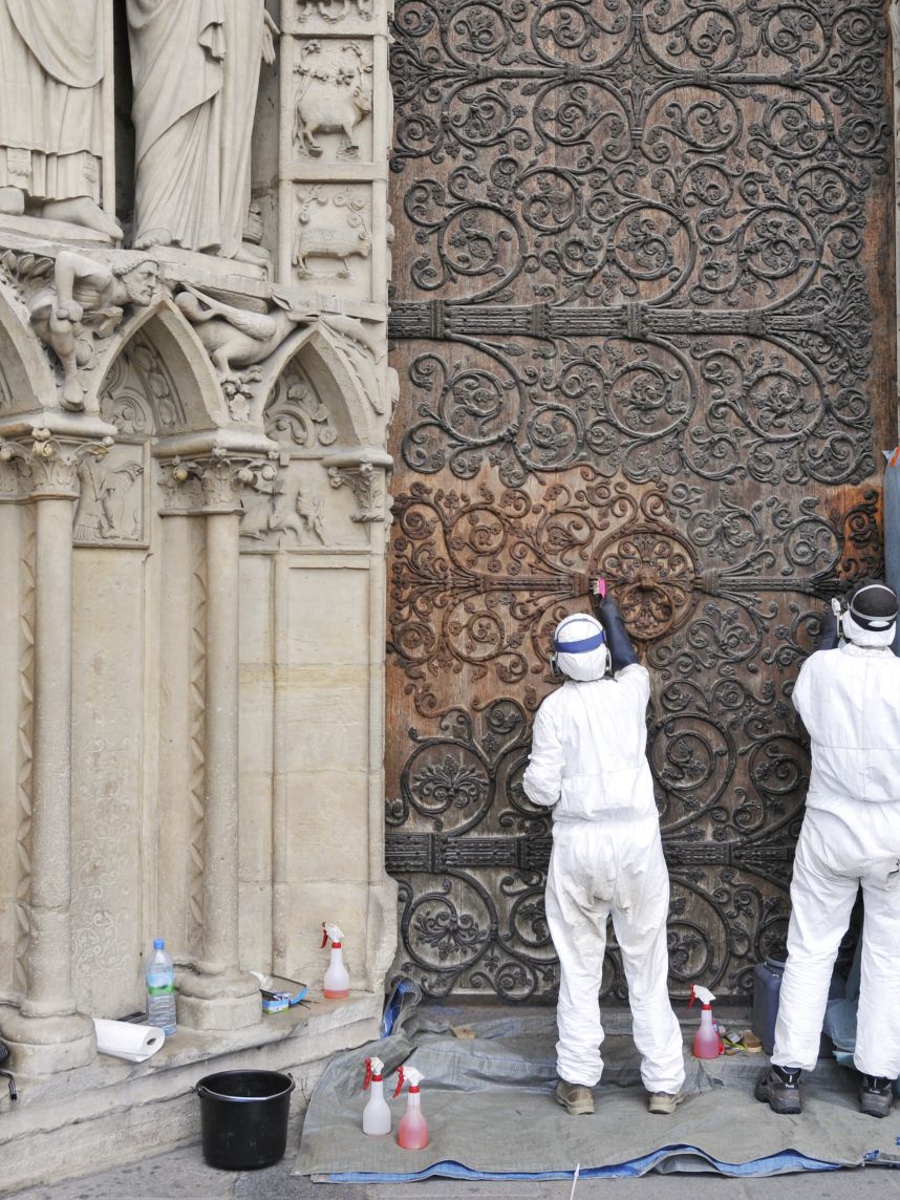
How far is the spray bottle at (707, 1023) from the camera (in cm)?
523.0
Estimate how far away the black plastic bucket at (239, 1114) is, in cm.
434.4
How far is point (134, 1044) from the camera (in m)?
4.434
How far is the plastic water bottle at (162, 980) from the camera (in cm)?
469.5
